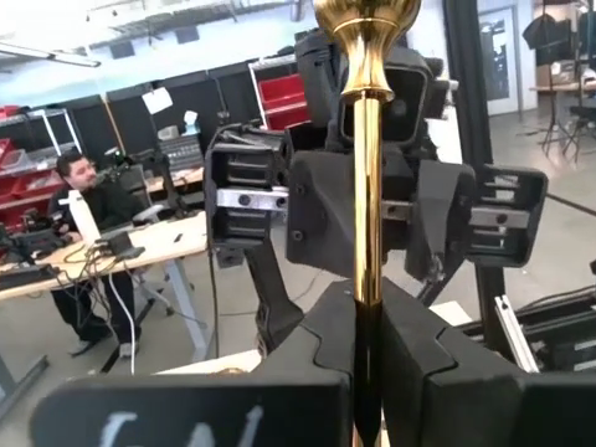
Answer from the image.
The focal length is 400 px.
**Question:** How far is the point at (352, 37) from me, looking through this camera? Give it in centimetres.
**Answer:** roughly 8.6 cm

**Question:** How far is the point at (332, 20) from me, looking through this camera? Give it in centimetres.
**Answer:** roughly 8.8 cm

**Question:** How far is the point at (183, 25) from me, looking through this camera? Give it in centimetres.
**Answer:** roughly 465.0 cm

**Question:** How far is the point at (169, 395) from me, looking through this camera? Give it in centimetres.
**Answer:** roughly 3.5 cm

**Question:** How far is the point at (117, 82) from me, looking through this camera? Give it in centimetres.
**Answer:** roughly 474.1 cm

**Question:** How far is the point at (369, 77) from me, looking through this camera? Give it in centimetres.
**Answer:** roughly 8.4 cm

